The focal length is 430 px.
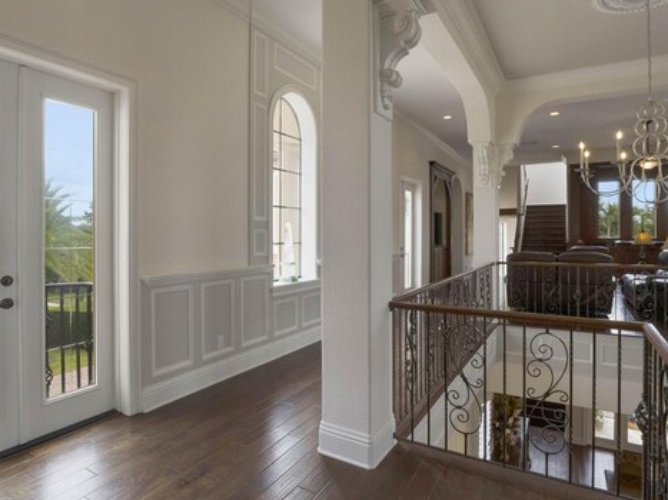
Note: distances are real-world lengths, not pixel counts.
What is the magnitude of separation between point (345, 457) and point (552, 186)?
14.8 metres

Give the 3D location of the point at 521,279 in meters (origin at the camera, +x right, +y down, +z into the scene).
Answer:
(2.54, 0.39, 5.86)

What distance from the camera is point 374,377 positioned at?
2455mm

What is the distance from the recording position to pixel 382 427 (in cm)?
254

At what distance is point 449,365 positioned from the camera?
4296 millimetres

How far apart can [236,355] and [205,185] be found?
1538 mm

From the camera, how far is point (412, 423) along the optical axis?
2826 millimetres

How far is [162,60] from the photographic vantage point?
10.5 feet

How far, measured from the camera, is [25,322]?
103 inches

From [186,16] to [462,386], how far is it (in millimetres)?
4304

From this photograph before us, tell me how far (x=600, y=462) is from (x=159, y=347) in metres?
8.22

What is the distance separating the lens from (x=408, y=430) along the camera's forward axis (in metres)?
2.97

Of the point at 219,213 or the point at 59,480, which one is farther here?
the point at 219,213

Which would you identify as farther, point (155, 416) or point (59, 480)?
point (155, 416)

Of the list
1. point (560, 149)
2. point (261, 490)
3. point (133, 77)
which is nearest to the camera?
point (261, 490)

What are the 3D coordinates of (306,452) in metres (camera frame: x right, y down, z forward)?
(-0.16, 1.18, 2.57)

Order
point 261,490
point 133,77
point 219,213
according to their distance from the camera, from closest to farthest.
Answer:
1. point 261,490
2. point 133,77
3. point 219,213

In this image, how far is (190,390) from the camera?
137 inches

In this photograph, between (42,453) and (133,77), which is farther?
(133,77)

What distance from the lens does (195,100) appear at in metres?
3.49

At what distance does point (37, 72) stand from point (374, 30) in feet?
6.67

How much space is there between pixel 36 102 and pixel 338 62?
184 cm

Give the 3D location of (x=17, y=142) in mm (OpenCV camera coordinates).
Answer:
(-1846, -633, 2531)
